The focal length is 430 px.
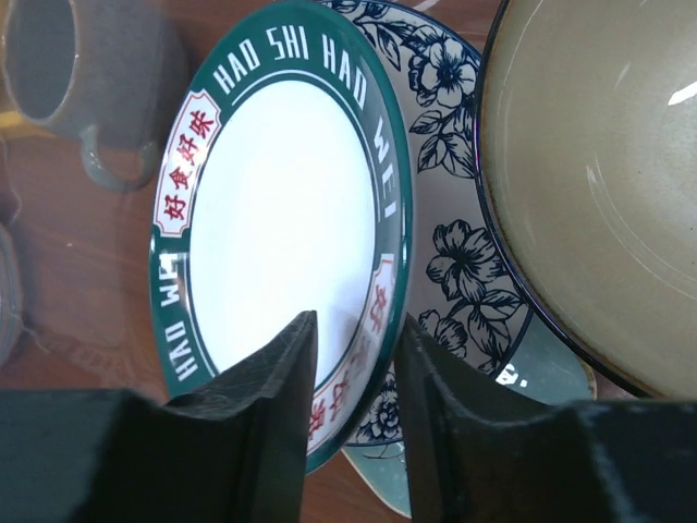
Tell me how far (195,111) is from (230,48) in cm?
4.1

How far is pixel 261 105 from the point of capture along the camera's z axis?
0.187 meters

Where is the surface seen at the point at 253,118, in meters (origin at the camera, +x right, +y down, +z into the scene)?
(-0.047, -0.068, 0.192)

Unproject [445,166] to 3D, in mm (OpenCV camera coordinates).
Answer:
(40, -46, 192)

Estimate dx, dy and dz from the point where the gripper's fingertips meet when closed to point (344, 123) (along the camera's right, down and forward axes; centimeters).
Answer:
(-0.3, -6.9, 0.3)

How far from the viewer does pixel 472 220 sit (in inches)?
7.41

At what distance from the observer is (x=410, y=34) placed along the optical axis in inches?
7.03

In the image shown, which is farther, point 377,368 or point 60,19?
point 60,19

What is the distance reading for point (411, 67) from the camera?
7.36 inches

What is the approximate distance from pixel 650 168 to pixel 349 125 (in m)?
0.093

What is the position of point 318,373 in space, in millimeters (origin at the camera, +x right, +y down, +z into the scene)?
(-14, 38, 157)

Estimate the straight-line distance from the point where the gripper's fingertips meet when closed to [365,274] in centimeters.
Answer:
1.6

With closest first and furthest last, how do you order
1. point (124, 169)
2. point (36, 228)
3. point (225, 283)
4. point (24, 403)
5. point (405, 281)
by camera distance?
1. point (24, 403)
2. point (405, 281)
3. point (225, 283)
4. point (124, 169)
5. point (36, 228)

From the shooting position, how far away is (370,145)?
5.40 inches

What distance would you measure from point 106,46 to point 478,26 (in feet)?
0.700

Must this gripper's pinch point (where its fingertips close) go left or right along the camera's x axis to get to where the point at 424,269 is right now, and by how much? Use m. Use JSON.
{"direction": "right", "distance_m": 0.033}

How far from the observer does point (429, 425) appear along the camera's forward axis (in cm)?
6.7

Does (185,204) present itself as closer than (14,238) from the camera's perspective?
Yes

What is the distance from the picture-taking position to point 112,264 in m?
0.382

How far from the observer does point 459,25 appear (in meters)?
0.222

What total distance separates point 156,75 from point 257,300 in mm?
184

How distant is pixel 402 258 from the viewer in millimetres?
116

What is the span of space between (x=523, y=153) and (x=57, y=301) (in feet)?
1.577

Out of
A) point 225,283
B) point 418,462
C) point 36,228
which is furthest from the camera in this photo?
point 36,228

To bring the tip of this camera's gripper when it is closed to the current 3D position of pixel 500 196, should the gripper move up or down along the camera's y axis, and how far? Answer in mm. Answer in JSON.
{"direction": "up", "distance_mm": 36}

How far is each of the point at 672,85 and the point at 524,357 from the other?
0.118 metres

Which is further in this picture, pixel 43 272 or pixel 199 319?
pixel 43 272
